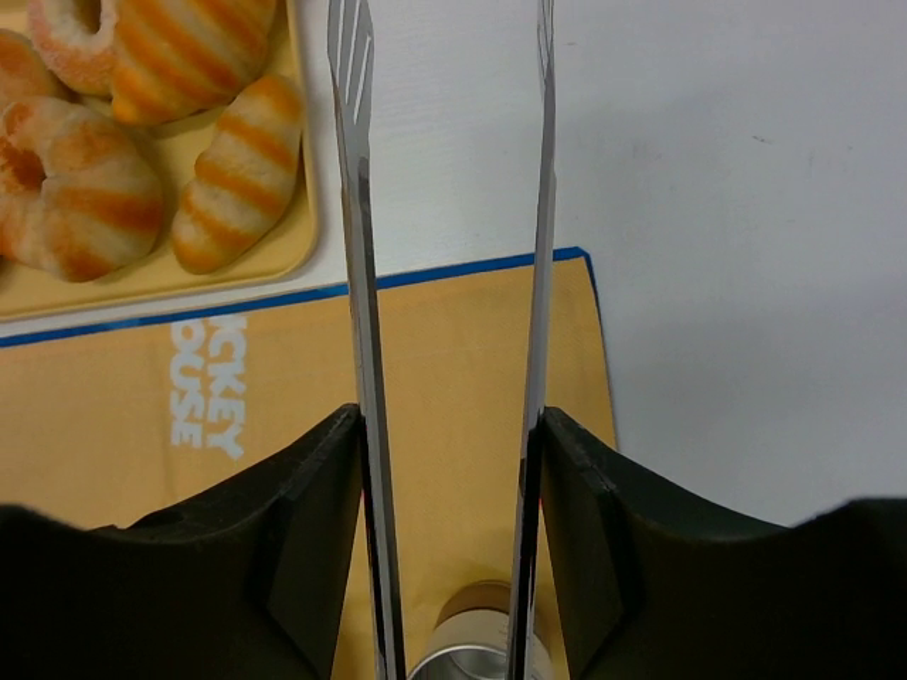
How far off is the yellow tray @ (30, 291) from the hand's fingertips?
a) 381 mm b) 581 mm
a
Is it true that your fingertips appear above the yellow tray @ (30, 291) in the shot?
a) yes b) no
b
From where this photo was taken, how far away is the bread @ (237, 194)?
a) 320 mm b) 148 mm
a
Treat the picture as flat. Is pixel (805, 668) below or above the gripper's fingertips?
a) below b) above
a
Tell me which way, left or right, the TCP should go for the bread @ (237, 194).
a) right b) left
b
